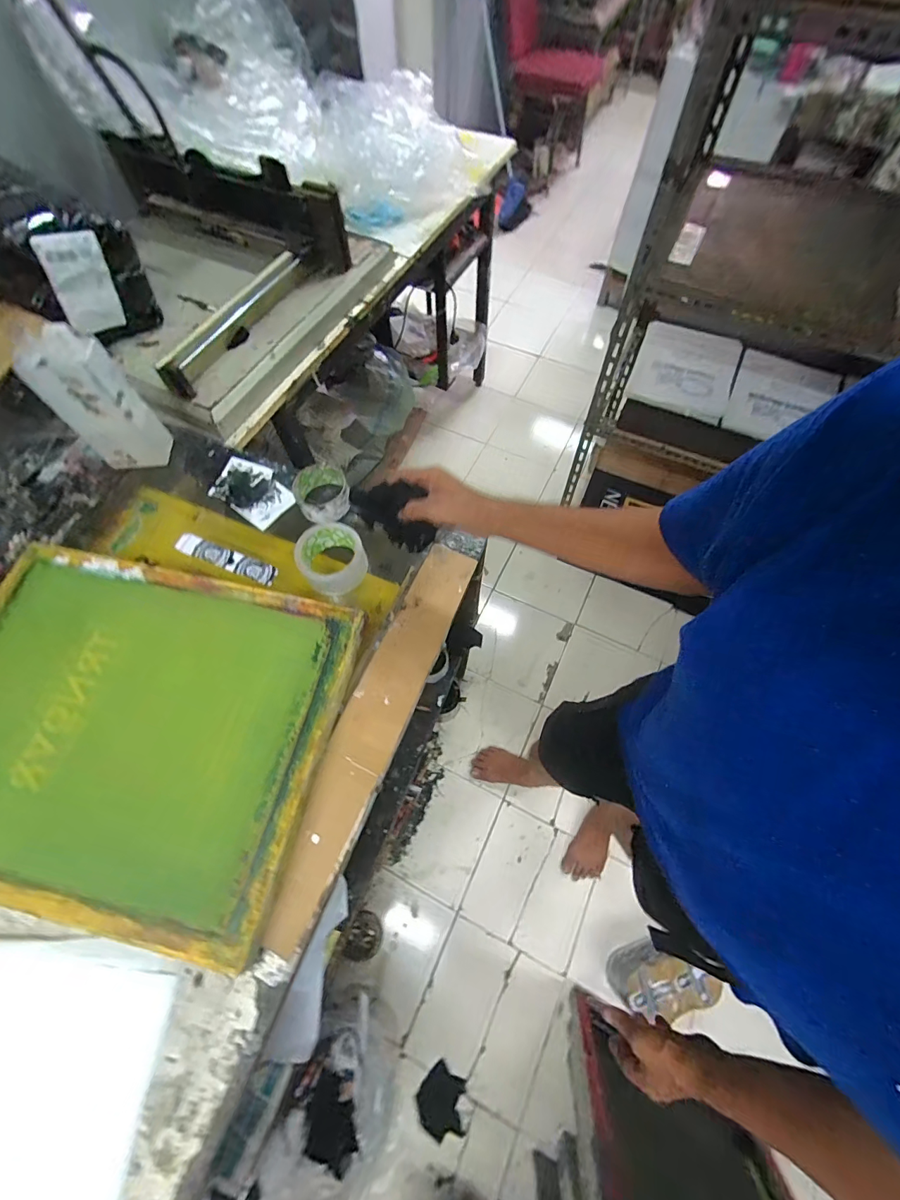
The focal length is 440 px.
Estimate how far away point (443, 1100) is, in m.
0.989
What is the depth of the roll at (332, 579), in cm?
65.2
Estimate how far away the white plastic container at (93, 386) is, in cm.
65.8
